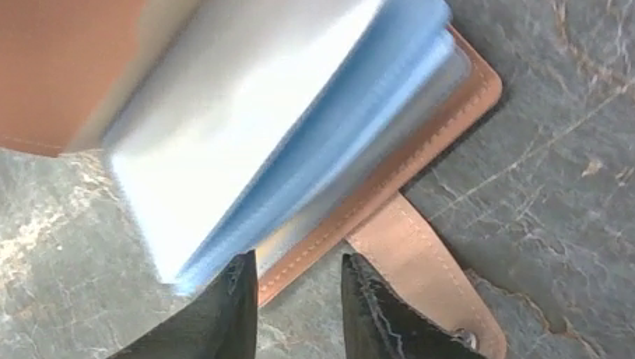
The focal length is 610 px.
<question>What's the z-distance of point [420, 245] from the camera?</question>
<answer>Depth: 6.7 in.</answer>
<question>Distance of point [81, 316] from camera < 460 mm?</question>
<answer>Yes.</answer>
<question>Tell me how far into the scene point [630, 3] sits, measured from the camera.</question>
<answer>Approximately 5.7 in.</answer>
